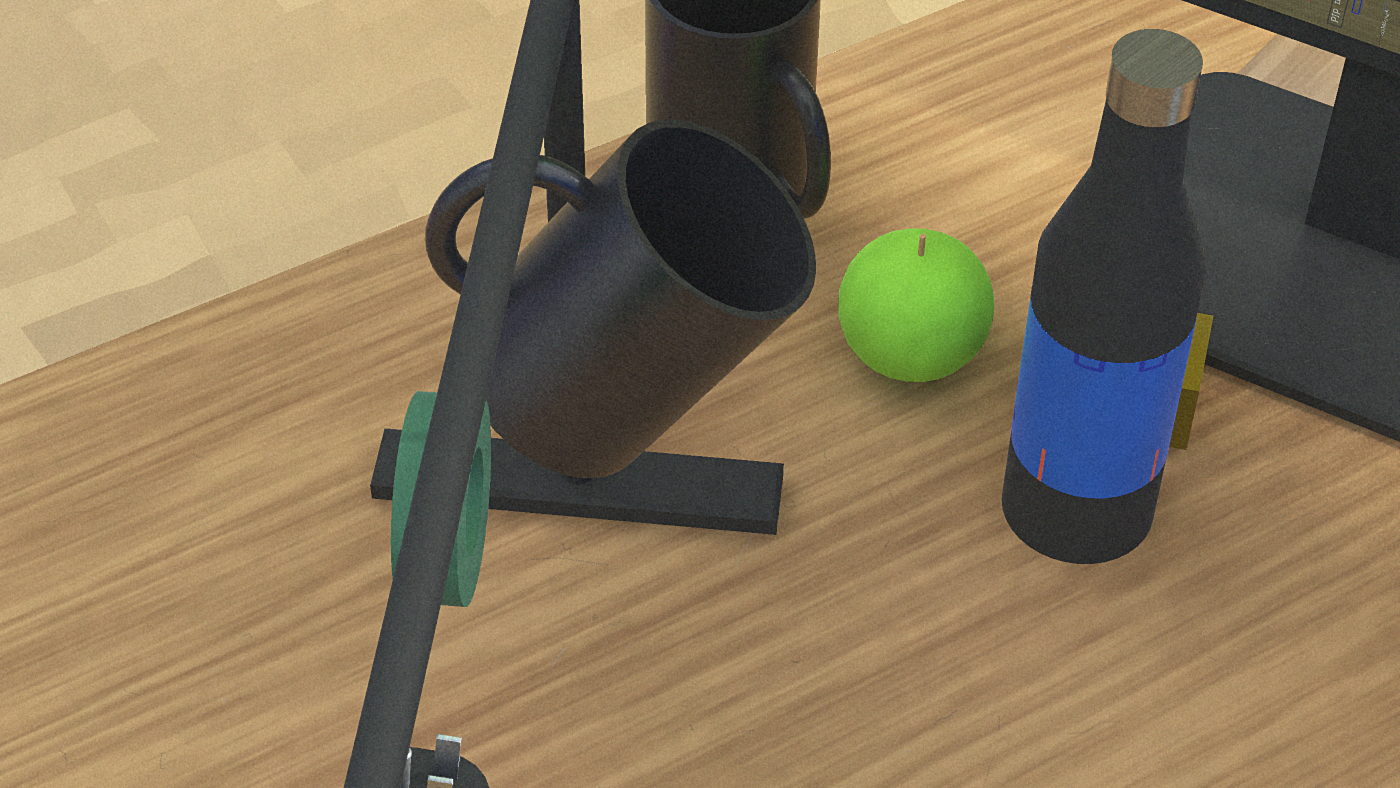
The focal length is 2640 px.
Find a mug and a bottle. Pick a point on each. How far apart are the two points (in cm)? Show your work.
Mug: at (620, 305), depth ≈ 81.8 cm
Bottle: at (1111, 319), depth ≈ 92.3 cm
Difference in the image plane ≈ 16.8 cm
Depth difference = 92.3 - 81.8 = 10.5 cm
Distance = √(difference in the image plane² + depth difference²) = √(16.8² + 10.5²) = 19.8 cm
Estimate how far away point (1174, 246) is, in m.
0.91
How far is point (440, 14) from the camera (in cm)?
246.9
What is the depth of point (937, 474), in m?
1.05
